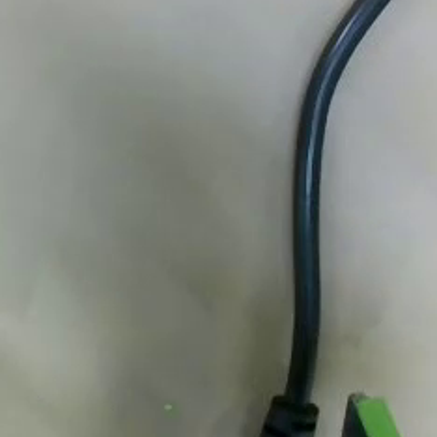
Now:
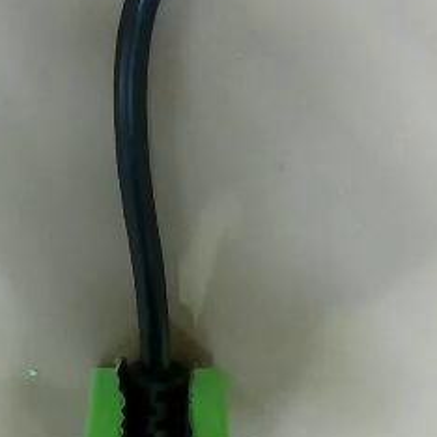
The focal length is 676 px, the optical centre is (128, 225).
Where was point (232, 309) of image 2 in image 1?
[342, 342]
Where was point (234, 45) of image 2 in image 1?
[347, 119]
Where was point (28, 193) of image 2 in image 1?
[175, 242]
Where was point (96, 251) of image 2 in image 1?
[230, 293]
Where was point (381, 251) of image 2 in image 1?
out of view
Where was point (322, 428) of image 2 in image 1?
out of view
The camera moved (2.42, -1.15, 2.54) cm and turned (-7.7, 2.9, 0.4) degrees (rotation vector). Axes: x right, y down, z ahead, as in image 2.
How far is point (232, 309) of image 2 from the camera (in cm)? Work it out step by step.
Same point in image 1: (342, 342)
Lens distortion: too large to triangulate
Depth by eye ≈ 14.9 cm
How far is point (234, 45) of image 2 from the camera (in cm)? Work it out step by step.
Same point in image 1: (347, 119)
Lens distortion: too large to triangulate
Depth by eye ≈ 13.1 cm
